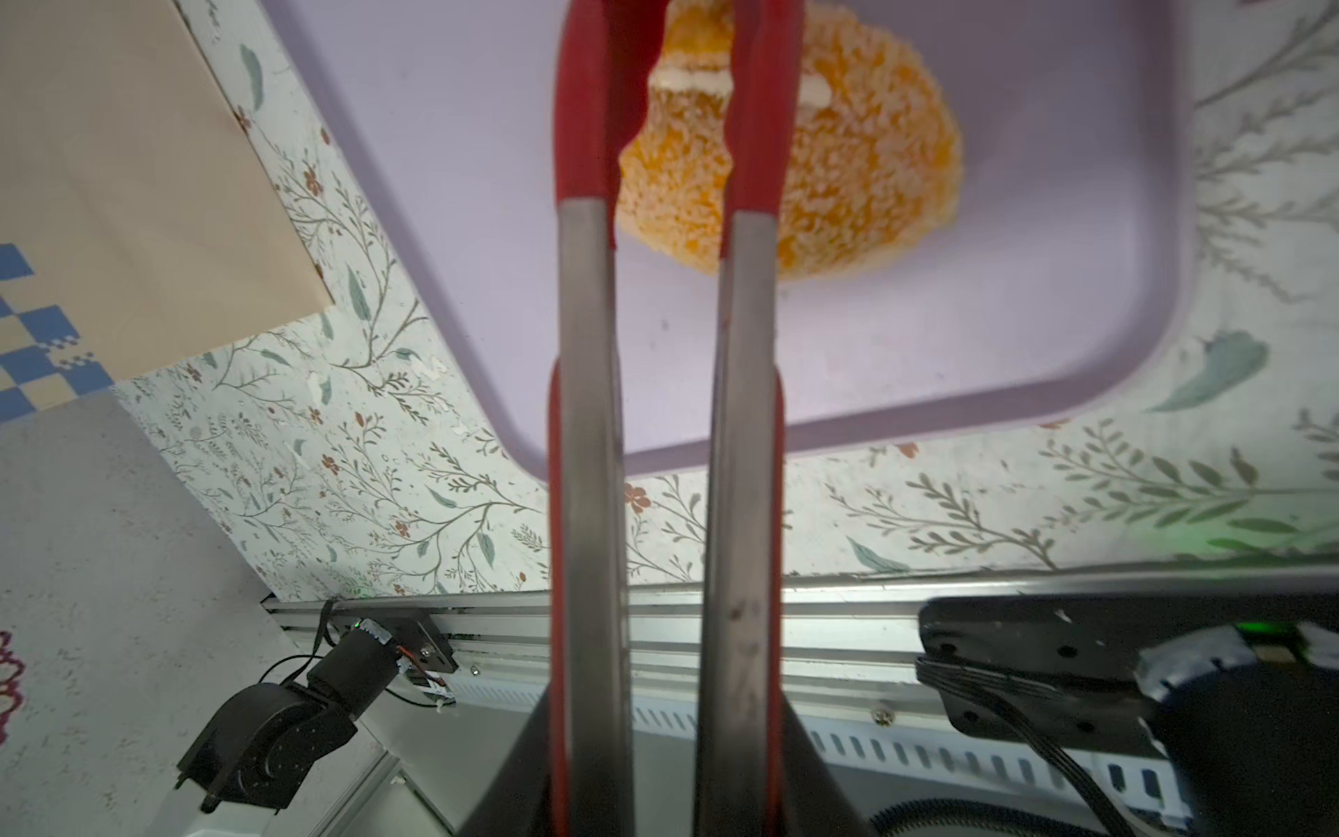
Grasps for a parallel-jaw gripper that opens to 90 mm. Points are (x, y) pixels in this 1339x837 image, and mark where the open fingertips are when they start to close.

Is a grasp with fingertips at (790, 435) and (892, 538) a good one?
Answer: No

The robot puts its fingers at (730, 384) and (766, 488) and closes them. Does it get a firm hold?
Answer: No

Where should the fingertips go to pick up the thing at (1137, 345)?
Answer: [[924, 363], [1012, 451]]

